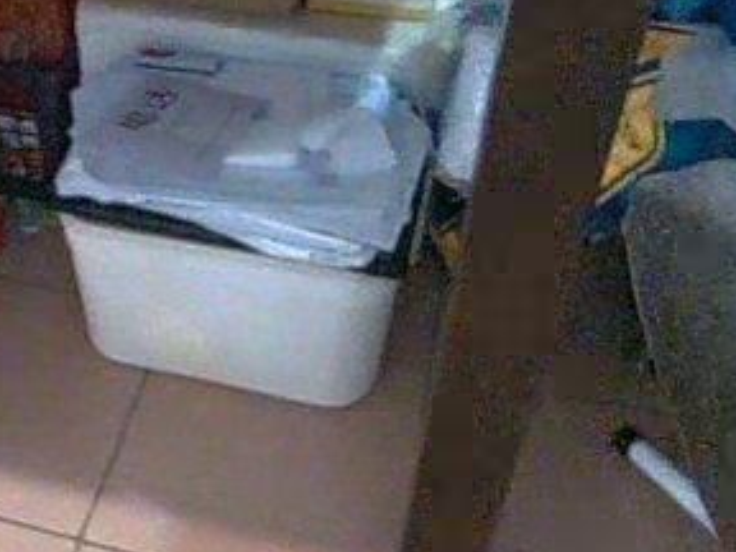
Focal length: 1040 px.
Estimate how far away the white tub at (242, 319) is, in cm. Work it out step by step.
True span ≈ 28.6 cm
Endpoints: (80, 288), (381, 347)
Apparent span = √((381 - 80)² + (347 - 288)²) = 307 px
Depth = focal length · true span / apparent span = 1040 · 28.6 / 307 = 96.9 cm
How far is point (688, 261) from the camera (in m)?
0.092
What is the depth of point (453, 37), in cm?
99.0
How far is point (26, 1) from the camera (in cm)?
112.8
